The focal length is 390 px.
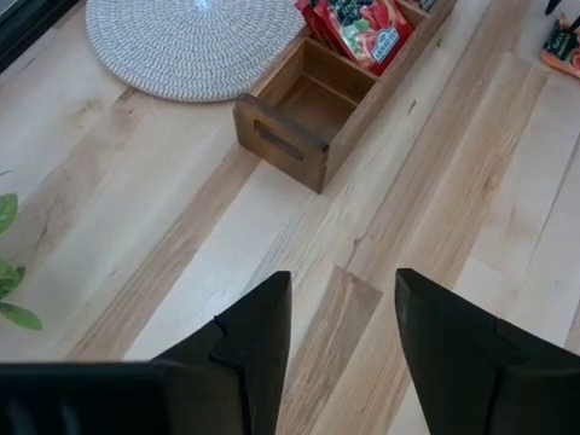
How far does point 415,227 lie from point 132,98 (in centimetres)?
25.1

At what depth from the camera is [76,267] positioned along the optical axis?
282mm

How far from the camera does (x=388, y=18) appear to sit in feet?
0.975

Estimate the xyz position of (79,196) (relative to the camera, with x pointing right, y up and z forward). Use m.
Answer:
(-0.157, 0.016, 0.299)

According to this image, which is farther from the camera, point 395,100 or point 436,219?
point 395,100

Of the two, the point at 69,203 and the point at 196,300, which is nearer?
the point at 196,300

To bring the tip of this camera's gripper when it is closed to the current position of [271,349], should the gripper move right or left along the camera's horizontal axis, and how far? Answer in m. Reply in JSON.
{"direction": "left", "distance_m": 0.020}

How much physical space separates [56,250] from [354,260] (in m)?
0.214

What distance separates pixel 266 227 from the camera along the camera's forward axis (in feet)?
0.966

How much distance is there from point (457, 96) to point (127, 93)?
281mm

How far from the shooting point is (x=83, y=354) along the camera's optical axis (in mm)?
264

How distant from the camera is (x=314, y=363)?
264mm

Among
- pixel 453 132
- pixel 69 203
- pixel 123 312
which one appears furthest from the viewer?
pixel 453 132

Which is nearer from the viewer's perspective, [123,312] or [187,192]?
[123,312]

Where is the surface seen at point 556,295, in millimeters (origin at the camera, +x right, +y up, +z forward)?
(200, -58, 281)

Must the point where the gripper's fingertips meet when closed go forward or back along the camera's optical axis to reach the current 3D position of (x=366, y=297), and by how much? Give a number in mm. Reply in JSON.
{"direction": "forward", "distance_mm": 170}

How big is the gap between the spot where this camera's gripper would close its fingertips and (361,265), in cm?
18.2

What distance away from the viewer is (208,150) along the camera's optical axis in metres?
0.315

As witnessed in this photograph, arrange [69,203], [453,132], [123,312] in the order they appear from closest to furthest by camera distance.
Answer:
1. [123,312]
2. [69,203]
3. [453,132]

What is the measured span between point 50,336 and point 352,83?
0.281 metres

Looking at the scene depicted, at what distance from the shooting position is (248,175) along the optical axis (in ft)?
1.011

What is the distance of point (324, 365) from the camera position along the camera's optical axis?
263mm

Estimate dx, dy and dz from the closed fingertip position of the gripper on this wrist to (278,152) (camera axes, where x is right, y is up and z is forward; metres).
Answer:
(-0.024, 0.067, 0.180)

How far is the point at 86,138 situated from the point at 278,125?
6.49 inches

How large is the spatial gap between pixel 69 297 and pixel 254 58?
0.766 ft

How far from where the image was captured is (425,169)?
31.3cm

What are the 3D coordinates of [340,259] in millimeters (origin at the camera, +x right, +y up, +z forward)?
(37, -31, 288)
